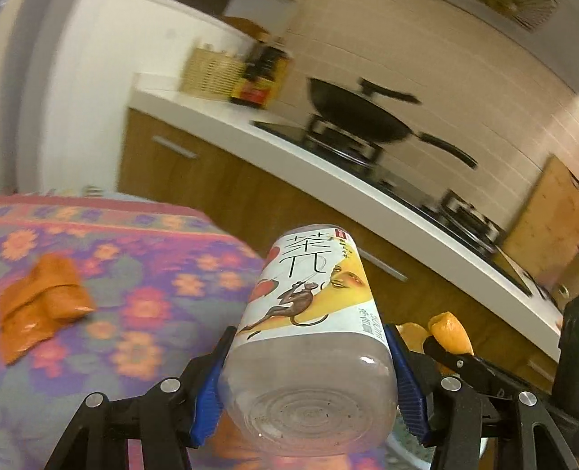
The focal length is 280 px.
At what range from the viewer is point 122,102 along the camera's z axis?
0.56 m

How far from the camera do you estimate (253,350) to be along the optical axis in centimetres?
8.6

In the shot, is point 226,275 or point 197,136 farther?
point 197,136

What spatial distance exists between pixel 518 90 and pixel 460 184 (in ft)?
1.54

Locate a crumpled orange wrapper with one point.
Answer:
(41, 306)

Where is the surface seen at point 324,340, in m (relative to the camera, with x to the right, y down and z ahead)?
(0.011, 0.033, 0.081)

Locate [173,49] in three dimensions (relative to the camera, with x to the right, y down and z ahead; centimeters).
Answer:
(-32.7, -51.9, 59.0)

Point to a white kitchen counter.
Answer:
[232,117]

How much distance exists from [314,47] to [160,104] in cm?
68.5

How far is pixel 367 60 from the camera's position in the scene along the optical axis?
33.58 inches

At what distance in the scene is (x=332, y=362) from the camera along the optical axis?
76mm

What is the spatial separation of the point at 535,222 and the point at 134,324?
1148 millimetres

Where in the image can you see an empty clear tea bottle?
(313, 328)

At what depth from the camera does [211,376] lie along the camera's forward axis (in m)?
0.08

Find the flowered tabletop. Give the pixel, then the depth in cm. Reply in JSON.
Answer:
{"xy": [142, 306], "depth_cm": 22.3}

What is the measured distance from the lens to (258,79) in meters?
0.86

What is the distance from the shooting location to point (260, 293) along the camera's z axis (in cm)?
11.7

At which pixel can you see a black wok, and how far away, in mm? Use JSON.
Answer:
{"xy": [358, 112], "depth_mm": 594}

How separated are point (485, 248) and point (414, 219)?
0.973 feet

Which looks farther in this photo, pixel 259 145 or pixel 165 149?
pixel 165 149

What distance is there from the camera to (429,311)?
1.497 ft

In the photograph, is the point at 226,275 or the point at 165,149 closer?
the point at 226,275
